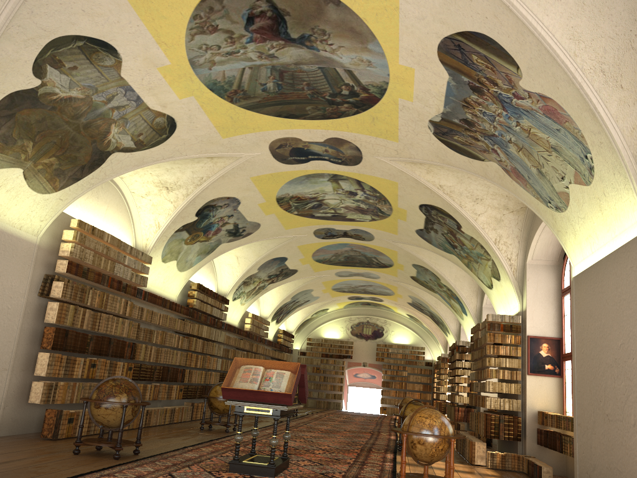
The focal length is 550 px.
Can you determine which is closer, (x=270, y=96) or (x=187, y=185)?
(x=270, y=96)

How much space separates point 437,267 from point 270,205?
7.69 metres

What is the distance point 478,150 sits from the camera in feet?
36.4

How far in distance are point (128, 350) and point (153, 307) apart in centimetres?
285

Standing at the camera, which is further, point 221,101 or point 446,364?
point 446,364

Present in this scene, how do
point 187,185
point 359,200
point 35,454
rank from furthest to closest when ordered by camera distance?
point 359,200 → point 187,185 → point 35,454

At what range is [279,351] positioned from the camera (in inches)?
1418

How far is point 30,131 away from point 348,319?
106ft

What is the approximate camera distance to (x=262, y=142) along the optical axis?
13.9 m

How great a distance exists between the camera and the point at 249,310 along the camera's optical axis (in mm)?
29504

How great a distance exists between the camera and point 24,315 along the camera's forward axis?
11850 mm

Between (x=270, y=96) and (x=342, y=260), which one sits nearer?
(x=270, y=96)

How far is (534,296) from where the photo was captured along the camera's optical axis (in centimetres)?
1450

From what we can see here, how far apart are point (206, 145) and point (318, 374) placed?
95.6 feet

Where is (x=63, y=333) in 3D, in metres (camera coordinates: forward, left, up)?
(12.16, 5.63, -1.85)

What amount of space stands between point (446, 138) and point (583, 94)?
4.20 meters

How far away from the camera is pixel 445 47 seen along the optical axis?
28.5 feet

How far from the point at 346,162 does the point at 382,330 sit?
88.6 feet

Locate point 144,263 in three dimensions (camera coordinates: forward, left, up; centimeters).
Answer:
(1614, 511, -40)

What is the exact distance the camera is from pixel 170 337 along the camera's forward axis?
17.9m

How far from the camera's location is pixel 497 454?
1339 cm

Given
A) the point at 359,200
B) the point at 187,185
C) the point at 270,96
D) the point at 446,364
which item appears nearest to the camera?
the point at 270,96

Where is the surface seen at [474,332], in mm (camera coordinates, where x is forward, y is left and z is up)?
(17393, -4934, -2605)
